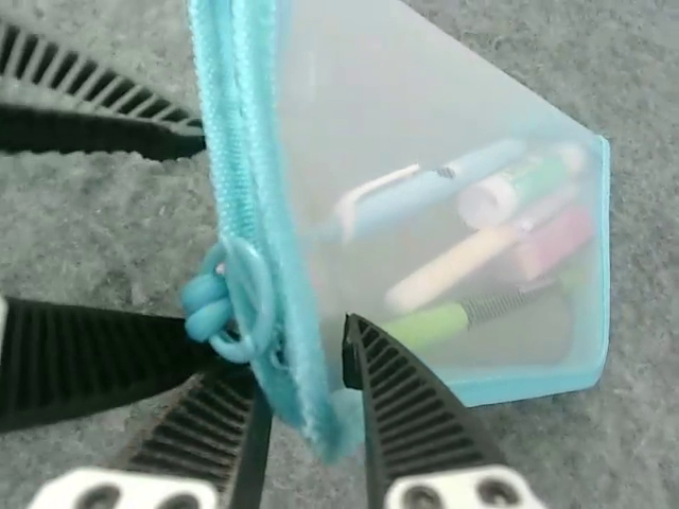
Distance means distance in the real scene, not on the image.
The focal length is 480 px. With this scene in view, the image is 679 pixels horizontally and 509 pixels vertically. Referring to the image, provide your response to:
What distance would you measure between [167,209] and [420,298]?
0.117 m

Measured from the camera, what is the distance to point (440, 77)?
9.37 inches

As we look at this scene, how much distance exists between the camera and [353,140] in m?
0.210

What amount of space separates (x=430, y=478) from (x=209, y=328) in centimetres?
5.4

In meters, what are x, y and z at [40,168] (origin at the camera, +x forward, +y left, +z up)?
(0.206, 0.132, 0.037)

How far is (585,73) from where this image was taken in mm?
268

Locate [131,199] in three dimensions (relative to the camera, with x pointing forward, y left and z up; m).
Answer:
(0.209, 0.095, 0.024)

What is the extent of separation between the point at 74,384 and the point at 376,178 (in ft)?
0.474

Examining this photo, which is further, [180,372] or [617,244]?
[617,244]

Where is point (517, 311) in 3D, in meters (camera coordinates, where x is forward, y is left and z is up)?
(0.217, -0.076, -0.026)

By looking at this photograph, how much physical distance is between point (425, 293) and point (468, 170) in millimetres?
64

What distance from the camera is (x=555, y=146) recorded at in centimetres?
24.2

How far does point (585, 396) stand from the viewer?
0.738 ft

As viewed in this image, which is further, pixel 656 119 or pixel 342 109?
pixel 656 119

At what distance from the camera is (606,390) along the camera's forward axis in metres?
0.227

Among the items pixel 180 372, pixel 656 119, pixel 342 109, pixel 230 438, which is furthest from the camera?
pixel 656 119

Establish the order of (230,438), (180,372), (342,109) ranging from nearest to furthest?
(230,438) < (180,372) < (342,109)

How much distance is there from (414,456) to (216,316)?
50 mm

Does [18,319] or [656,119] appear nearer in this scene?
[18,319]

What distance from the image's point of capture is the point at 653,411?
22.9 cm

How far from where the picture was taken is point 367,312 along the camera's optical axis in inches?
7.67

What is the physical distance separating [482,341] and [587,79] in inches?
6.50

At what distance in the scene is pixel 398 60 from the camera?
0.758 feet
